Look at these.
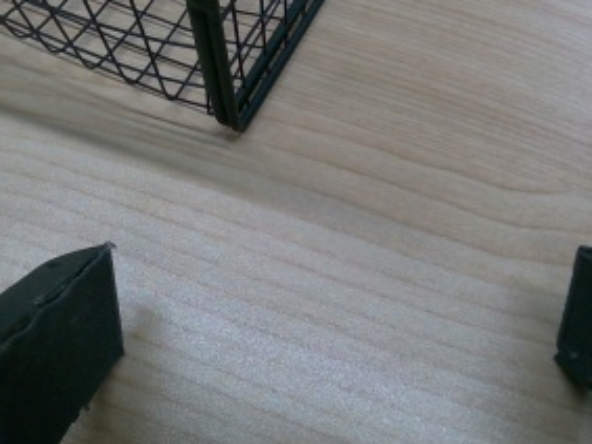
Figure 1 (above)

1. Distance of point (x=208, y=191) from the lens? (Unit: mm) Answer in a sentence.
Along the camera's viewing axis, point (x=208, y=191) is 114 millimeters out.
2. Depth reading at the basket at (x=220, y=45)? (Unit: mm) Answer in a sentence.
The distance between the camera and the basket at (x=220, y=45) comes out to 94 millimeters.
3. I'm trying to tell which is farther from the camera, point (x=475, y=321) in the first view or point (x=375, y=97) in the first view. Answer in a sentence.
Between point (x=475, y=321) in the first view and point (x=375, y=97) in the first view, the object deeper in the scene is point (x=375, y=97) in the first view.
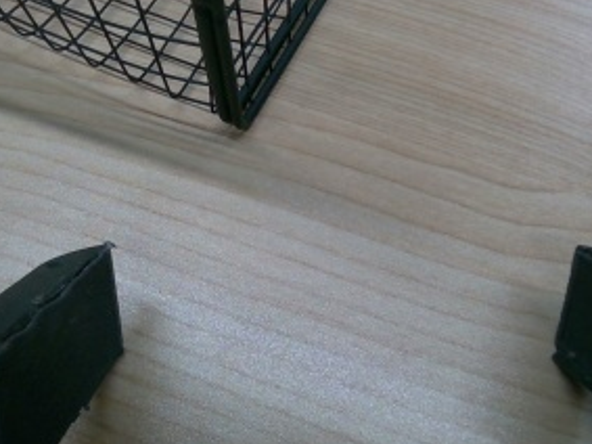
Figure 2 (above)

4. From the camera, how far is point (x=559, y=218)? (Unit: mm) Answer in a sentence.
The distance from the camera to point (x=559, y=218) is 110 millimeters.
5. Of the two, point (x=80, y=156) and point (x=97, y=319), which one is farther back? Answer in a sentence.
Seen from the camera, of point (x=80, y=156) and point (x=97, y=319) the further one is point (x=80, y=156).
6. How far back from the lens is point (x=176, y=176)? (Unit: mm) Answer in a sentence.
The camera sees point (x=176, y=176) at a depth of 116 millimeters.
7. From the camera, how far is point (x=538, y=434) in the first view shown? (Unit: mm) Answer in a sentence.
The range from the camera to point (x=538, y=434) in the first view shown is 87 millimeters.
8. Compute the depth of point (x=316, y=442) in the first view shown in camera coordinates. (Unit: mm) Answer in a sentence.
Point (x=316, y=442) in the first view shown appears at a camera distance of 87 millimeters.
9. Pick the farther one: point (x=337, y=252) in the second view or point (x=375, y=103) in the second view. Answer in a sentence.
Comparing how far point (x=337, y=252) in the second view and point (x=375, y=103) in the second view are from the camera, the farther is point (x=375, y=103) in the second view.
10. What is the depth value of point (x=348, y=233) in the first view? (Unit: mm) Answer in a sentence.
The camera is separated from point (x=348, y=233) in the first view by 108 millimeters.
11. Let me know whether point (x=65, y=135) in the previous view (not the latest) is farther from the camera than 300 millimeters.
no
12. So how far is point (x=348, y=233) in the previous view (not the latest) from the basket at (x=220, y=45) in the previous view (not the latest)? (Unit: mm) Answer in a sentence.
The direct distance between point (x=348, y=233) in the previous view (not the latest) and the basket at (x=220, y=45) in the previous view (not the latest) works out to 50 millimeters.
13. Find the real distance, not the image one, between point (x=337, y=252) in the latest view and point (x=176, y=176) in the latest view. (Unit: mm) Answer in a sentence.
The distance from point (x=337, y=252) in the latest view to point (x=176, y=176) in the latest view is 45 millimeters.
